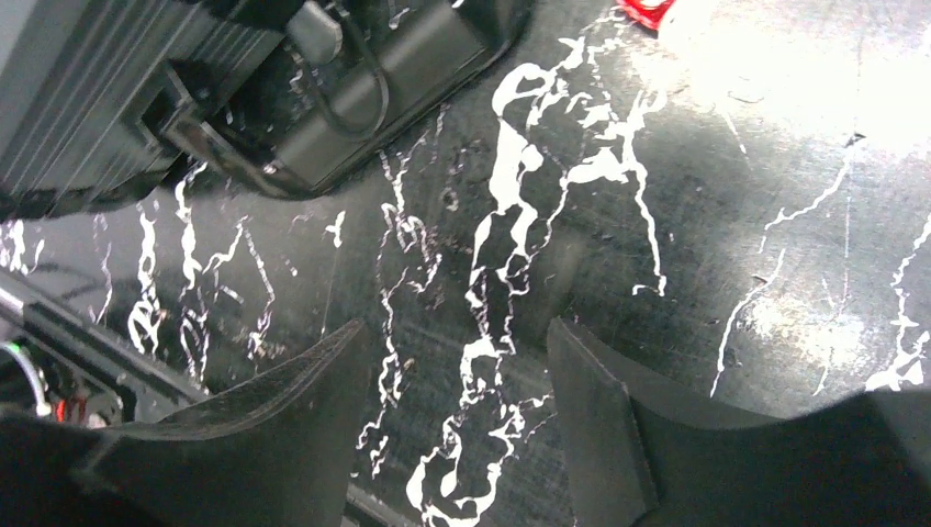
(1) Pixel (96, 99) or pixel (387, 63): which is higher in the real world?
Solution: pixel (96, 99)
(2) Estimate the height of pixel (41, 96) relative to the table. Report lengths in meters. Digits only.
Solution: 0.076
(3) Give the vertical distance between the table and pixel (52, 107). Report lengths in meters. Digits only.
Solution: 0.072
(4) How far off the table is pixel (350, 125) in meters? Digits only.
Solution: 0.023
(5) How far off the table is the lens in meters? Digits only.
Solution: 0.166
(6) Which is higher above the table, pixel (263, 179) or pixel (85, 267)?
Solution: pixel (263, 179)
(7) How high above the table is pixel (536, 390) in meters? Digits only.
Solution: 0.000
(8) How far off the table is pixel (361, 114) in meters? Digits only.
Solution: 0.023
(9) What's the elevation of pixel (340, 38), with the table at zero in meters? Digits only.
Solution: 0.025
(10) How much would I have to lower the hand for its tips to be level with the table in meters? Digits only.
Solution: 0.040
